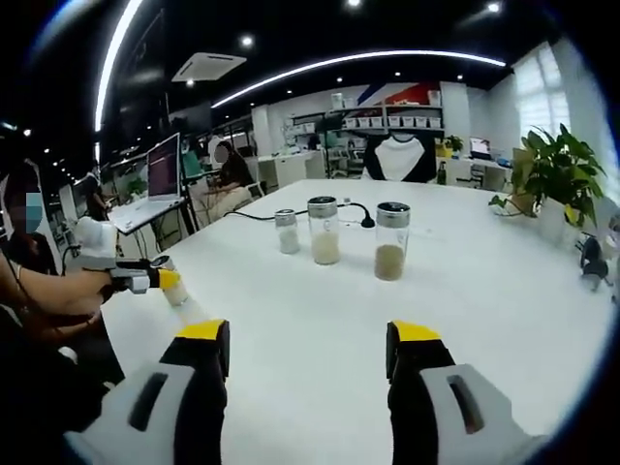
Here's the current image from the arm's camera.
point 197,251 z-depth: 517 mm.
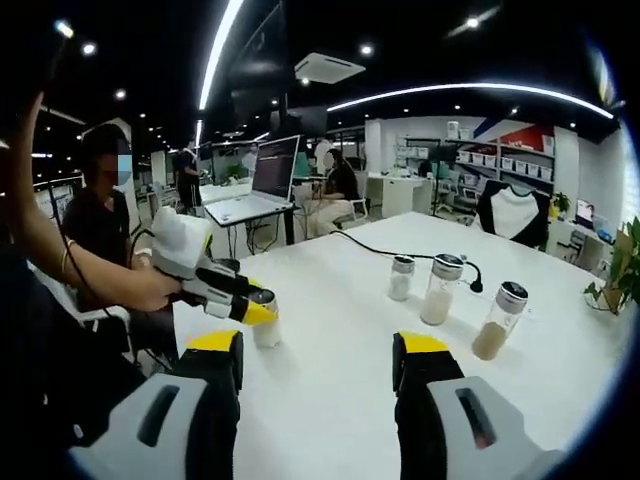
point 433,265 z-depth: 315 mm.
